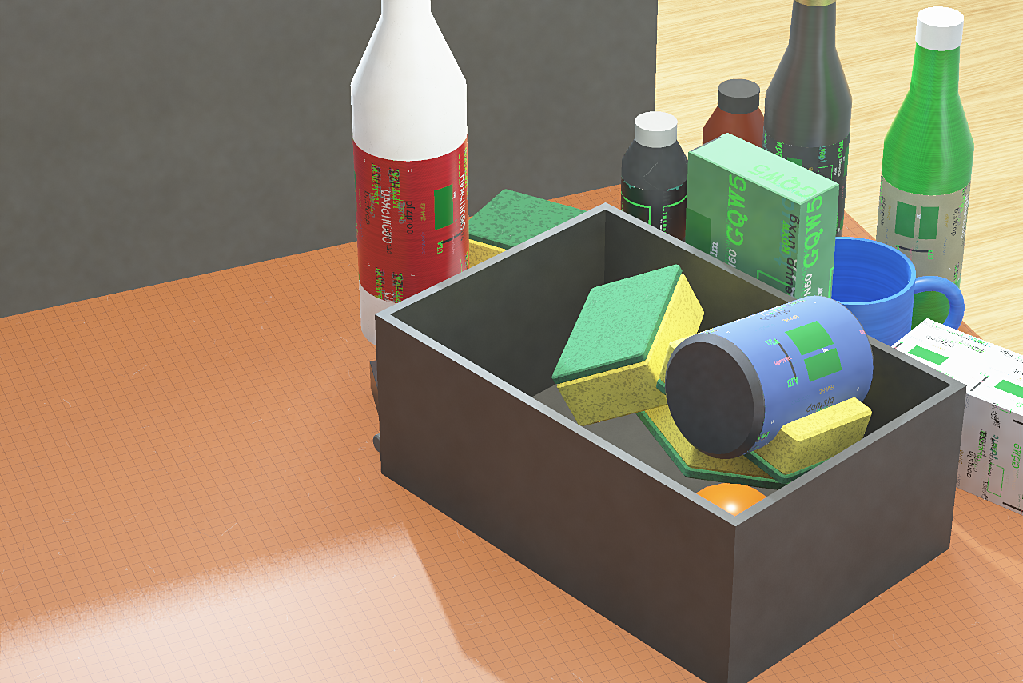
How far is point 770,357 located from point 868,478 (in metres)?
0.092

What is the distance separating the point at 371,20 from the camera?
2.108 metres

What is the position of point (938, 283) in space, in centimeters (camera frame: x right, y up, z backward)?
(28.3, 3.8, -172.9)

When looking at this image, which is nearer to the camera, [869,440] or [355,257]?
[869,440]

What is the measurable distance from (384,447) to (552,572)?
153 mm

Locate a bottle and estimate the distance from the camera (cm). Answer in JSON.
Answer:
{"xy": [656, 174], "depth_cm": 184.2}

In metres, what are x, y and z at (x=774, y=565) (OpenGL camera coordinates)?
(0.147, -0.125, -1.462)

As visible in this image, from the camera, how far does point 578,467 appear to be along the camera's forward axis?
1.505 m

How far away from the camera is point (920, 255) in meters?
1.758

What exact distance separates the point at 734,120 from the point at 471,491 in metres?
0.410

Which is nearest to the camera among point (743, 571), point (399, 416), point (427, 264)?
point (743, 571)

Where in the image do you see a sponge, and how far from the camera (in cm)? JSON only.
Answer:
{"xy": [625, 345], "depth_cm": 156.6}

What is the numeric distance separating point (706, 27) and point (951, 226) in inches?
77.47

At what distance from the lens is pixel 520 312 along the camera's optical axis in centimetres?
169.1

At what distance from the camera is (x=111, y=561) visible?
1592mm

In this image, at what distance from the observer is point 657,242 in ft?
5.522

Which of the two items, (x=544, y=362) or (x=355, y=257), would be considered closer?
(x=544, y=362)

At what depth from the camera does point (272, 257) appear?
7.167 feet

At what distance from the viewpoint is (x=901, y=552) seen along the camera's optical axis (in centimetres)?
155.7
